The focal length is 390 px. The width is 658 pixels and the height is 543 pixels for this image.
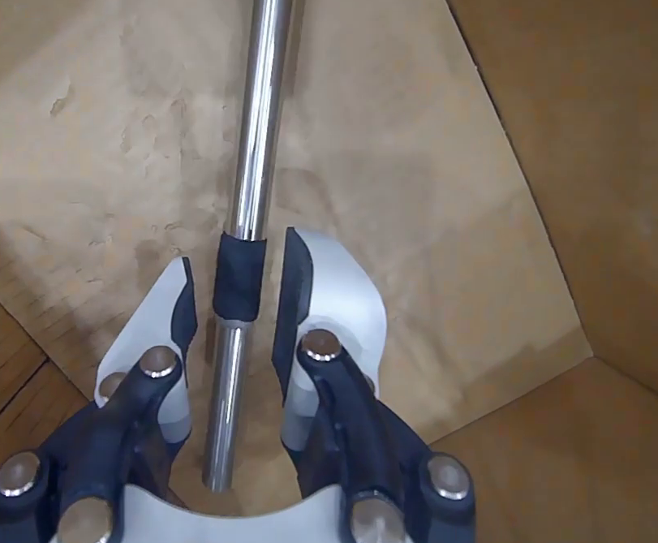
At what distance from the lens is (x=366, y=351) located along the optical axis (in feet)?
0.31

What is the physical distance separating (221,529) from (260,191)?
0.10m

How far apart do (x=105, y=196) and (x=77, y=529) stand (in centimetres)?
12.5

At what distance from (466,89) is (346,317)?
0.12m

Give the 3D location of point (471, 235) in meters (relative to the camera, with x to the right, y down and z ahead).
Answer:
(0.060, -0.013, 0.182)

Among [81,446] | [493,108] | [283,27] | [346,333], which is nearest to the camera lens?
[81,446]

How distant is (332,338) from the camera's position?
3.49 inches

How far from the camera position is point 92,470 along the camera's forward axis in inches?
2.43

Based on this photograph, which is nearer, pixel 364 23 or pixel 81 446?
pixel 81 446

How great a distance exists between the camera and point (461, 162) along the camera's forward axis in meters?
0.17

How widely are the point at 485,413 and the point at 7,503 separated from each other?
8.14 inches

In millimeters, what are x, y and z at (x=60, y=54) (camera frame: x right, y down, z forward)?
(-100, -81, 126)

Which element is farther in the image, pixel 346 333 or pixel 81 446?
pixel 346 333

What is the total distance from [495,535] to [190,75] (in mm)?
216

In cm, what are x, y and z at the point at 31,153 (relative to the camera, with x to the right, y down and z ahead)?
(-11.8, -4.5, 13.5)

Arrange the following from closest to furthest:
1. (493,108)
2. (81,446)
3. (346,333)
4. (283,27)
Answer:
(81,446) → (346,333) → (283,27) → (493,108)

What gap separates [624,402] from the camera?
19.1 centimetres

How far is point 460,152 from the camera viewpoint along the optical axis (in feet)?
0.55

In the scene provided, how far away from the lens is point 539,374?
21.4 cm

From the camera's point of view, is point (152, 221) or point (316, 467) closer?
point (316, 467)

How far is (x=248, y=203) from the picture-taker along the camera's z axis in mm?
140

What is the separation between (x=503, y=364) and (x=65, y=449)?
19.2 cm

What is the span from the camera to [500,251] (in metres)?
0.19
